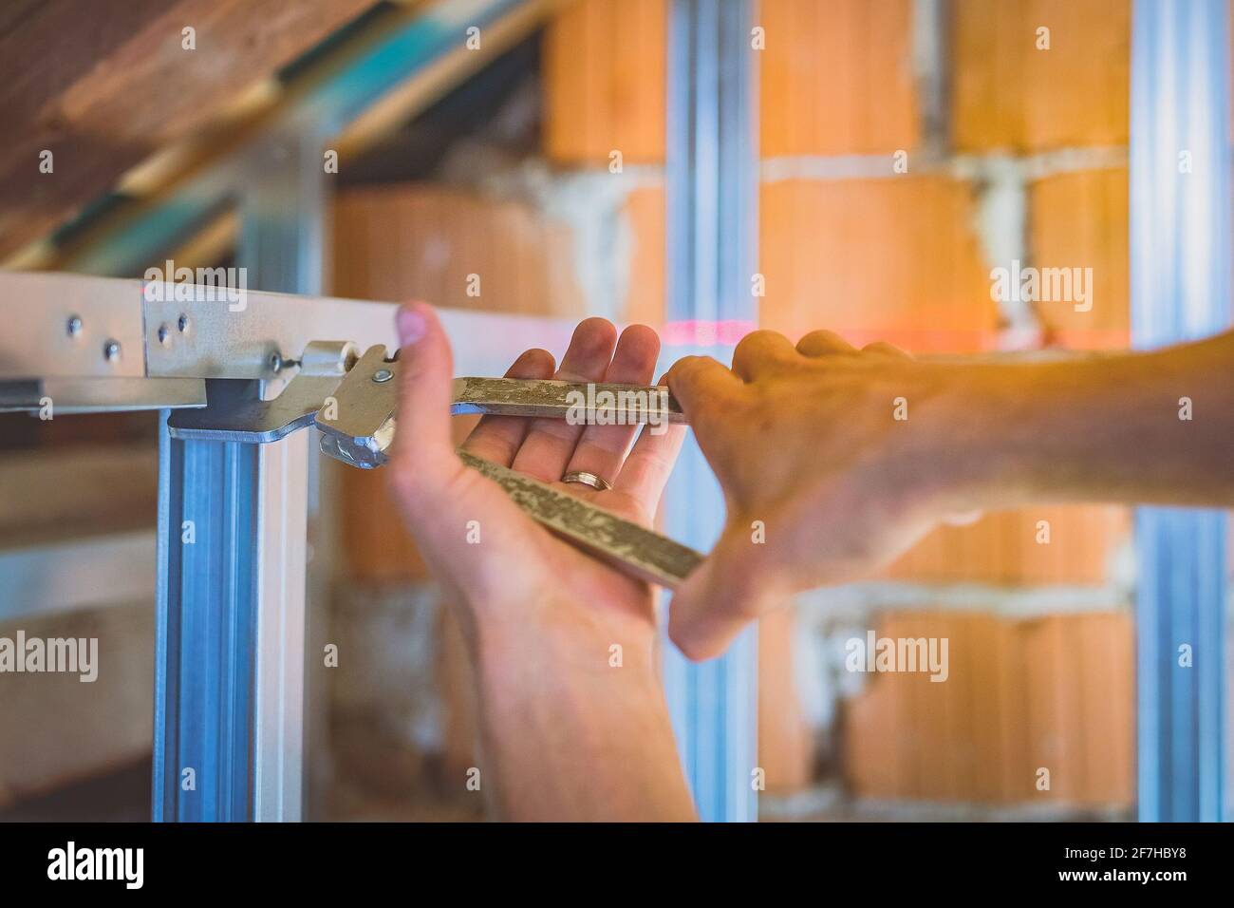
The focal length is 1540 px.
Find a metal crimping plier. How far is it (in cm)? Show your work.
Location: (371, 434)
Endpoints: (209, 382), (701, 556)
Size in the image = √((701 - 209)² + (556 - 382)²) = 522 px
Actual size ≈ 21.4 cm
Distance = focal length × actual size / size in the image = 1540 × 21.4 / 522 = 63.1 cm
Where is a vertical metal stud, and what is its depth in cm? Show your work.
Location: (242, 562)
Endpoints: (213, 820), (282, 142)
Size in the image = √((282 - 213)² + (820 - 142)²) = 682 px
Actual size ≈ 29.8 cm
Distance = focal length × actual size / size in the image = 1540 × 29.8 / 682 = 67.3 cm
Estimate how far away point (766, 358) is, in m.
0.644
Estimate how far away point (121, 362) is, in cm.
56.7
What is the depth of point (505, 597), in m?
0.614
